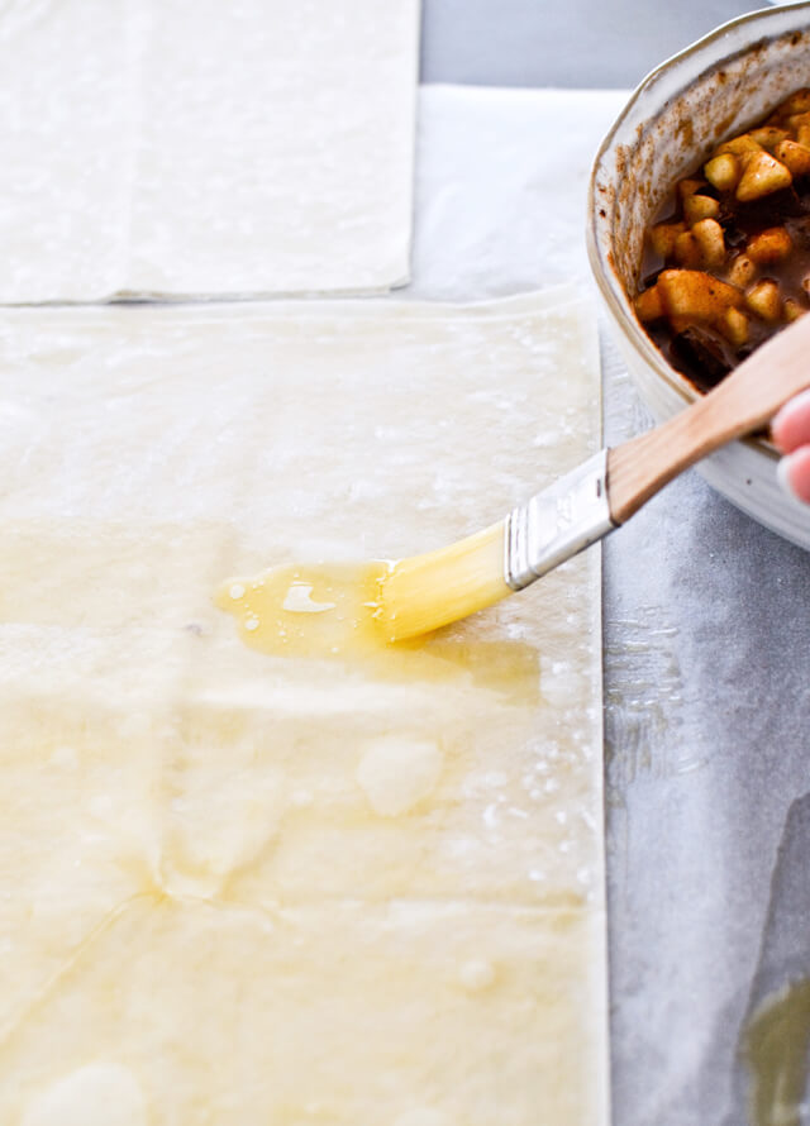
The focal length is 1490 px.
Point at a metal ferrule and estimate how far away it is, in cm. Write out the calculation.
Position in the image: (557, 523)
Opposite edges: (505, 578), (606, 451)
Size in the image = √((606 - 505)² + (578 - 451)²) = 162 px
Physical size ≈ 5.0 cm
Depth = focal length · physical size / size in the image = 1490 · 5.0 / 162 = 46.0 cm
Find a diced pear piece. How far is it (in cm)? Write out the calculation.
Position in the image: (696, 294)
Opposite edges: (657, 286), (742, 303)
Size in the image = √((742 - 657)² + (303 - 286)²) = 87 px
Physical size ≈ 2.8 cm
Depth = focal length · physical size / size in the image = 1490 · 2.8 / 87 = 48.0 cm
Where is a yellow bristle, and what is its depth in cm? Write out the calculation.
Position in the image: (443, 585)
Opposite edges: (377, 621), (503, 552)
Size in the image = √((503 - 377)² + (621 - 552)²) = 144 px
Physical size ≈ 4.7 cm
Depth = focal length · physical size / size in the image = 1490 · 4.7 / 144 = 48.6 cm
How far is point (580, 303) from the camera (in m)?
0.59
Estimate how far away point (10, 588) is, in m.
0.52
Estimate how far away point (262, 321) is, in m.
0.59
